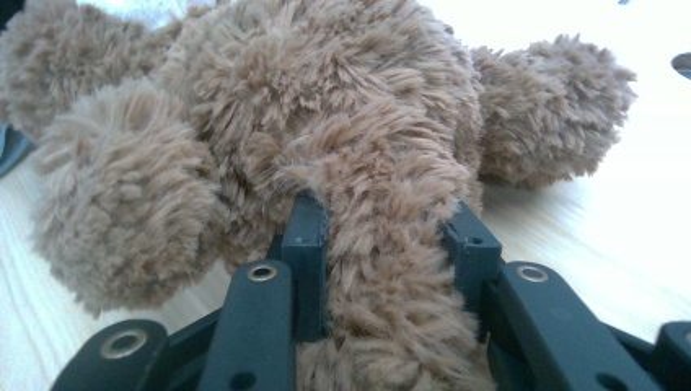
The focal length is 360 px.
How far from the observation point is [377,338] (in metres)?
0.075

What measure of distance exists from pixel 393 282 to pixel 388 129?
0.126 feet

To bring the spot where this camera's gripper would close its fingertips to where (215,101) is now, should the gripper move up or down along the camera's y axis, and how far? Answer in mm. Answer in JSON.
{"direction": "up", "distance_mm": 34}

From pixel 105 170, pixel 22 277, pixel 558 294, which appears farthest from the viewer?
pixel 22 277

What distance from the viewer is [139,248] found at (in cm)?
8.9

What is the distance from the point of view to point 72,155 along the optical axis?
0.295 feet

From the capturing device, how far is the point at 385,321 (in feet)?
0.249

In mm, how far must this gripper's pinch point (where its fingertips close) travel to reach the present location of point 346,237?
31

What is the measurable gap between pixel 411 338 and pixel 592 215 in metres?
0.160

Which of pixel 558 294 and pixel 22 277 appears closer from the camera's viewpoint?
pixel 558 294

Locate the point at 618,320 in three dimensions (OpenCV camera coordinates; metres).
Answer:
(0.116, 0.053, 0.149)

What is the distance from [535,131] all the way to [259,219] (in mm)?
123

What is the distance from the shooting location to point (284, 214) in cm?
9.5

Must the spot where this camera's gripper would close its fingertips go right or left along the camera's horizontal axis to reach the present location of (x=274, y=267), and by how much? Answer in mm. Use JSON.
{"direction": "left", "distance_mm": 23}

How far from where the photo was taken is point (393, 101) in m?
0.094

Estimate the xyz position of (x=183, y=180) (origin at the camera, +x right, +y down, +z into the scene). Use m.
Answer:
(-0.043, -0.004, 0.095)

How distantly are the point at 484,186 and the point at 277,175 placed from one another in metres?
0.147

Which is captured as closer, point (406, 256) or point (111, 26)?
point (406, 256)

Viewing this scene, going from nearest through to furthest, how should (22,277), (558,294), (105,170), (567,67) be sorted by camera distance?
(558,294) → (105,170) → (567,67) → (22,277)

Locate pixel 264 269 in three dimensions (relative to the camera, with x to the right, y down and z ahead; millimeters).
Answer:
(-16, 15, 72)

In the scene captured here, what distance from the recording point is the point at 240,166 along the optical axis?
99 mm

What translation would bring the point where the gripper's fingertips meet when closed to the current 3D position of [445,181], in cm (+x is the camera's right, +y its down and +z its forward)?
(1.6, -1.0, -2.4)

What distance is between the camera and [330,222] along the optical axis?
0.084 meters

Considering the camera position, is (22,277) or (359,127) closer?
(359,127)

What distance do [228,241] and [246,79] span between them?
0.159 ft

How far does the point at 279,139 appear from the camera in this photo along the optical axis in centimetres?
9.5

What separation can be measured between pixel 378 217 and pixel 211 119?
5.7 centimetres
